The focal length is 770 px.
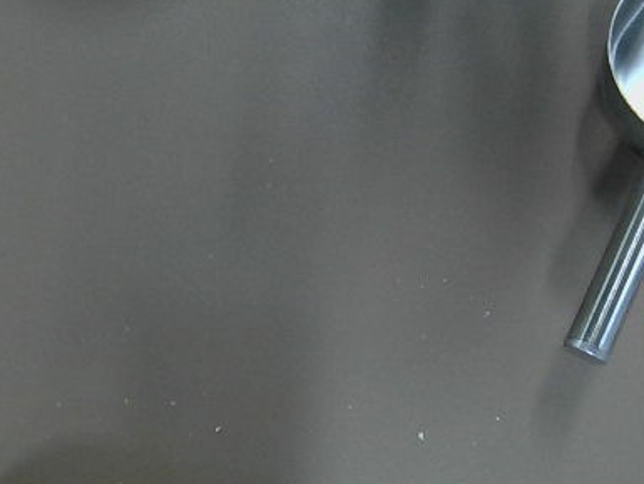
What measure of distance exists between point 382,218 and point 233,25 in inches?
4.64

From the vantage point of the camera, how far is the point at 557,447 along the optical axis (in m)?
0.357

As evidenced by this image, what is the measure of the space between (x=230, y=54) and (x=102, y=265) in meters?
0.119

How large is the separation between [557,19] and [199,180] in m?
0.188

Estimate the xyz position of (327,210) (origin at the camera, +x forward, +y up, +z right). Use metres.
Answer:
(0.373, 0.015, 0.002)

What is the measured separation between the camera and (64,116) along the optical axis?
0.385 m

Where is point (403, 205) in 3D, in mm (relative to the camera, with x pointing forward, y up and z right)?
(371, 18, 39)

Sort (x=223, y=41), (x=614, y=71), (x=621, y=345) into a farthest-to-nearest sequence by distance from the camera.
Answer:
(x=223, y=41) → (x=621, y=345) → (x=614, y=71)

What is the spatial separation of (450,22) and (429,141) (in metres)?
0.058

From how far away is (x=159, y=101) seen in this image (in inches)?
15.09

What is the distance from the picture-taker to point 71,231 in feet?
1.246

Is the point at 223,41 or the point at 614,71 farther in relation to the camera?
the point at 223,41

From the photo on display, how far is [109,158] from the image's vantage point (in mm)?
382

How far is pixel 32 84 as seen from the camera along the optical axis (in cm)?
38.8

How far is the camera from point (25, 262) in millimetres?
380

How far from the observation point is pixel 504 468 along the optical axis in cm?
35.7

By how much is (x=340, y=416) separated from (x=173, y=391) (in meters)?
0.081

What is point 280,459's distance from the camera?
0.363 metres

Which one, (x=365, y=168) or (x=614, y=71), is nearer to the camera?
(x=614, y=71)

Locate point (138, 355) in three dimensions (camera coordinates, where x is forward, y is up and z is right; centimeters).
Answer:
(37.2, -5.5, -8.8)

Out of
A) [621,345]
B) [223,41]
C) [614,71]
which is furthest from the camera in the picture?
[223,41]

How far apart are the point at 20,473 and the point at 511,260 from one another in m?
0.256
